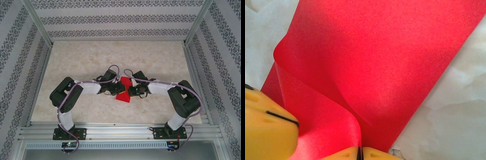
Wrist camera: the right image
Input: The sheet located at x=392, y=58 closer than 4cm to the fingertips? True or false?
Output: false
